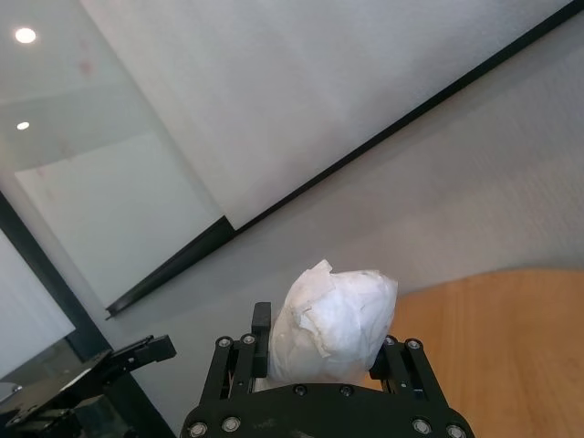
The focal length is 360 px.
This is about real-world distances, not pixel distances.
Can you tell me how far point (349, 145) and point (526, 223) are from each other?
0.253m

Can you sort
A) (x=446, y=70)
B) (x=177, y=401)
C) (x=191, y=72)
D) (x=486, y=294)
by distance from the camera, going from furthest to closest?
(x=177, y=401) > (x=191, y=72) > (x=486, y=294) > (x=446, y=70)

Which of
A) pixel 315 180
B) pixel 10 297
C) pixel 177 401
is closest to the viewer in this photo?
pixel 315 180

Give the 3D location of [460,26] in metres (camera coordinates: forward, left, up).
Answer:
(0.382, -0.180, 0.208)

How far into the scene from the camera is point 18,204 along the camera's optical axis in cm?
197.7

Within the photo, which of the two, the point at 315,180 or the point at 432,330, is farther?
the point at 315,180

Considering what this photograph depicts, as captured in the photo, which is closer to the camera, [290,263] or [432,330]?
[432,330]

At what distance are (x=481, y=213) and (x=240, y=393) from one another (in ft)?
1.510

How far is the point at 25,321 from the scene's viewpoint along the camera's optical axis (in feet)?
6.598

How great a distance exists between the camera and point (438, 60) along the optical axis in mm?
409

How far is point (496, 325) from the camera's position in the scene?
39.8 centimetres

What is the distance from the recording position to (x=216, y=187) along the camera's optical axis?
772 mm

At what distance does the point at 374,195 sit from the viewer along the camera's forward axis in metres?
0.567

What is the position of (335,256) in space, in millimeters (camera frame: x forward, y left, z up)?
(679, -81, -67)

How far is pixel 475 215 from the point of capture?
0.487 m

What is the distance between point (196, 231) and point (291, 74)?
0.530 meters

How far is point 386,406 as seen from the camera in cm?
10.8

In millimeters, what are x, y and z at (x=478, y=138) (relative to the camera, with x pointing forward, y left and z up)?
(440, -230, 102)

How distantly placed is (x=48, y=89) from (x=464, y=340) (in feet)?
4.263

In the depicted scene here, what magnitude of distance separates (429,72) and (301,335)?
1.319ft

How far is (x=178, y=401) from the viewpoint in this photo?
1808 mm

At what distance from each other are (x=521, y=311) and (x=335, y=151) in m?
0.318

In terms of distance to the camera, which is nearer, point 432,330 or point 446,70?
point 446,70
